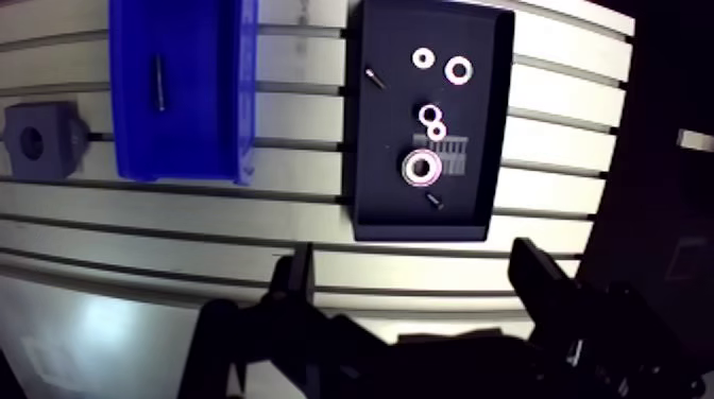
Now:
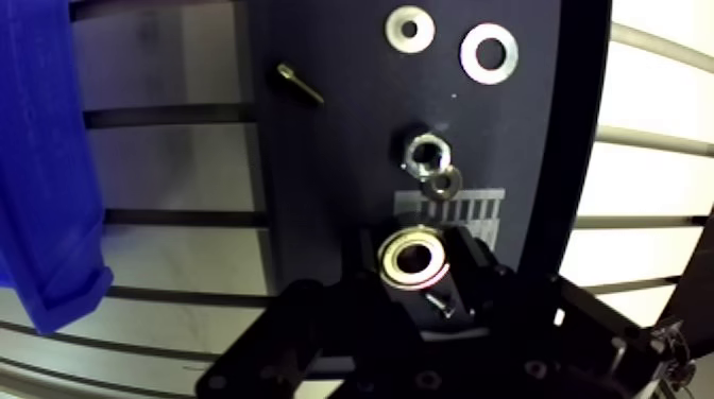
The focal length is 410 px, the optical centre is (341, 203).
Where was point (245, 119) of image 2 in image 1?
[342, 94]
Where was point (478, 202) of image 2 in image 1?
[454, 143]
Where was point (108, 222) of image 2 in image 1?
[256, 146]
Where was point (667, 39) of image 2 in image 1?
[560, 62]
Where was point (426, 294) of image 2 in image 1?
[428, 195]
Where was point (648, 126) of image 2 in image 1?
[550, 110]
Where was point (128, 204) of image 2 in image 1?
[270, 135]
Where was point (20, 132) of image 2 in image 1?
[246, 79]
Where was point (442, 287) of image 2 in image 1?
[437, 191]
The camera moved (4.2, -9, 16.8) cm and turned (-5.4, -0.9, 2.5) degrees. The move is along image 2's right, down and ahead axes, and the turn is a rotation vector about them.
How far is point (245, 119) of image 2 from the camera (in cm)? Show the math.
Match in image 1: (342, 94)
Lens distortion: small
With the camera's turn undone = (342, 94) rotated by (5.4, 0.9, -2.5) degrees = (343, 51)
Disparity in x = 343 - 245 = 98 px
Pixels from centre = 343 - 341 = 2 px
Depth = (focal length · move right - pixels from centre · move ahead) / disparity = (410 · 4.2 - 2 · 16.8) / 98 = (1722 - 33.6) / 98 = 1688.4 / 98 = 17.2 cm
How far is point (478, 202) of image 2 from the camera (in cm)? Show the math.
Match in image 1: (454, 143)
Lens distortion: small
With the camera's turn undone = (454, 143) rotated by (5.4, 0.9, -2.5) degrees = (460, 97)
Disparity in y = 97 - 202 = -105 px
Pixels from centre = 97 - 203 = -106 px
Depth = (focal length · move down - pixels from centre · move ahead) / disparity = (410 · (-9) - (-106) · 16.8) / (-105) = (-3690 - (-1780.8)) / (-105) = -1909.2 / (-105) = 18.2 cm
